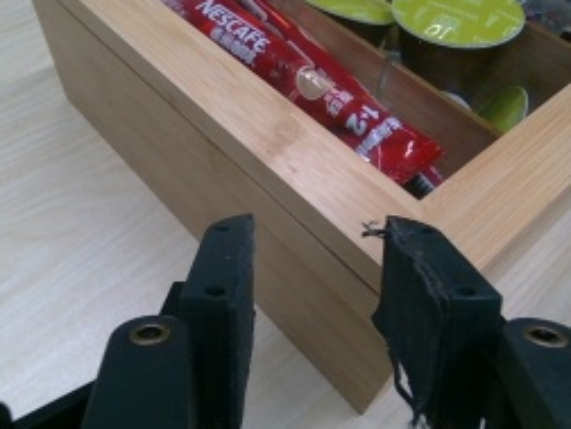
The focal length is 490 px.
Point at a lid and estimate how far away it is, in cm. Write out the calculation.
Pixel: (456, 12)
Edges: (393, 12), (522, 12)
Apparent span = 522 - 393 = 129 px
Physical span ≈ 5.3 cm
Distance from the camera = focal length × physical span / apparent span = 490 × 5.3 / 129 = 20.1 cm
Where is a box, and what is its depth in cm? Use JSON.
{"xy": [227, 150], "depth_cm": 15.2}
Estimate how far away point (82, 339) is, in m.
0.196
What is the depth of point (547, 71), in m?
0.209
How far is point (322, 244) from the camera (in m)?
0.138
